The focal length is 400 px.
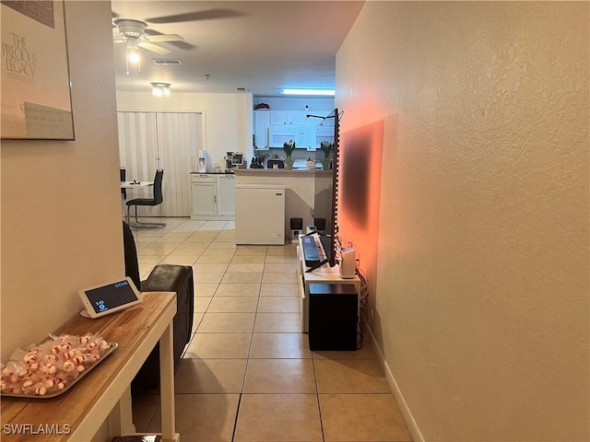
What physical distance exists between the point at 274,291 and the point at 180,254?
5.98ft

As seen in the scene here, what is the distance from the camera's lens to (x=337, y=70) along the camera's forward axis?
432 centimetres

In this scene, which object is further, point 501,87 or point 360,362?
point 360,362

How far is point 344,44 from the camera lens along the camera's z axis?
3.78 meters

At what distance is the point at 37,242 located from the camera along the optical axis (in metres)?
1.09

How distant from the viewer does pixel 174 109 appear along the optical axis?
7523mm

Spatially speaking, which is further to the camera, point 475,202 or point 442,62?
point 442,62

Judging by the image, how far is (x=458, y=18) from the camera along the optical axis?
138 cm

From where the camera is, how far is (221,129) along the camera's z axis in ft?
24.9

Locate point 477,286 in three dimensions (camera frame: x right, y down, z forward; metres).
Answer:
(0.56, 0.20, 1.22)

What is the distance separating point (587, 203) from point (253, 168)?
18.4 feet

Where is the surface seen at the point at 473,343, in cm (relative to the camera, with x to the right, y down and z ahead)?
(56, 38, 125)

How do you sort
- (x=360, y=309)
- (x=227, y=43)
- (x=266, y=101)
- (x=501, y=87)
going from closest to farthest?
(x=501, y=87) → (x=360, y=309) → (x=227, y=43) → (x=266, y=101)

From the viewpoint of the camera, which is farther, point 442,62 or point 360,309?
point 360,309

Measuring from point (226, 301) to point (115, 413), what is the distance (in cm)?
193

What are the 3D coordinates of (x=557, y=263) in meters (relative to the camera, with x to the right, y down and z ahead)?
(0.57, 0.09, 0.88)

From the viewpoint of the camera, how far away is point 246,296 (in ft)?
11.9

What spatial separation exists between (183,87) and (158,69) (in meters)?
1.61

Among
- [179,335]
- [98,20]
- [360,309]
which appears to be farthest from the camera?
[360,309]

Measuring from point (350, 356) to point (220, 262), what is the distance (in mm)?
2459

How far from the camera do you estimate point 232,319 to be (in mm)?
3105

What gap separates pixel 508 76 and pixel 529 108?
0.15 meters

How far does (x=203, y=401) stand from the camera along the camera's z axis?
2098 millimetres
